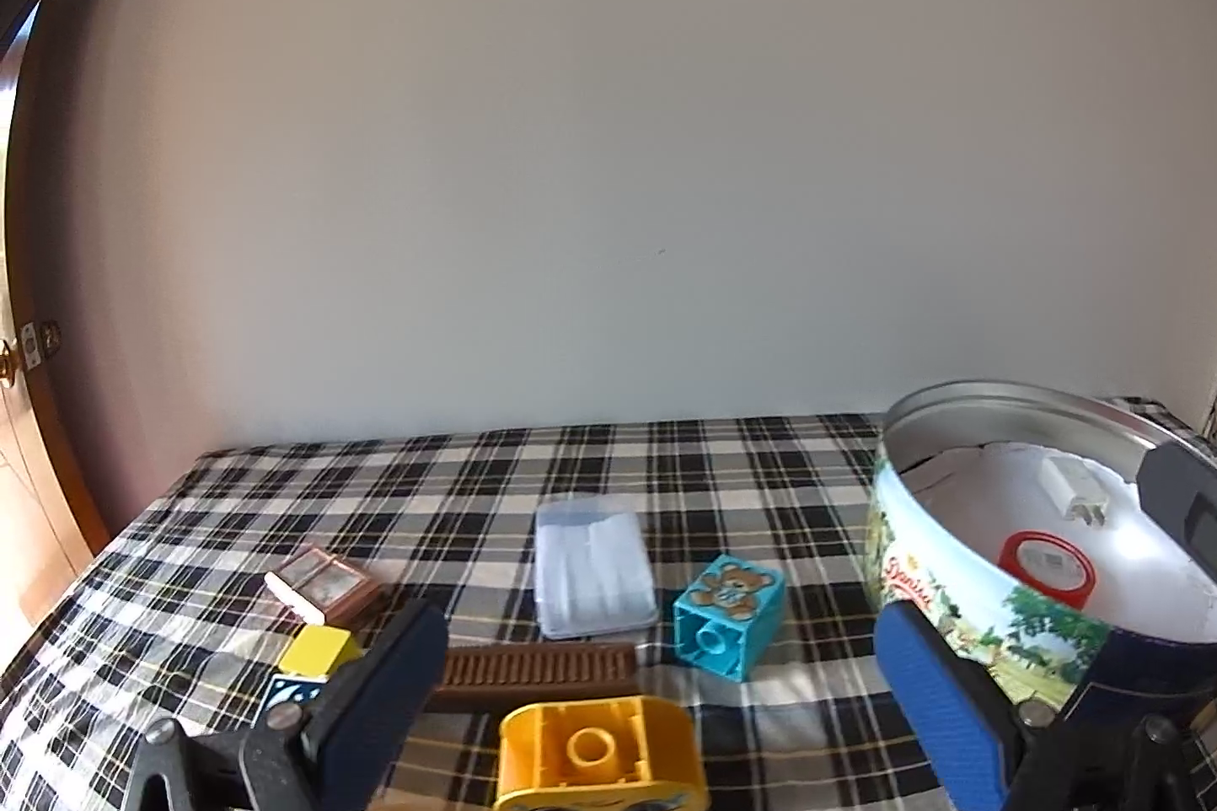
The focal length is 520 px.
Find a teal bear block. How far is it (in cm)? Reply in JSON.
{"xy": [730, 624], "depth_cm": 18.0}
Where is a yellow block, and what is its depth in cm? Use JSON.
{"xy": [601, 767], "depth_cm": 12.2}
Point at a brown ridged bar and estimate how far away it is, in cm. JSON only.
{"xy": [540, 670], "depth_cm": 18.3}
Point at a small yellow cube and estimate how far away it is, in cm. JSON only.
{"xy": [318, 653], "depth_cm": 16.9}
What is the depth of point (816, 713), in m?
0.17
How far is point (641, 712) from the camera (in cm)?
13.4
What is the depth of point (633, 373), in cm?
40.1
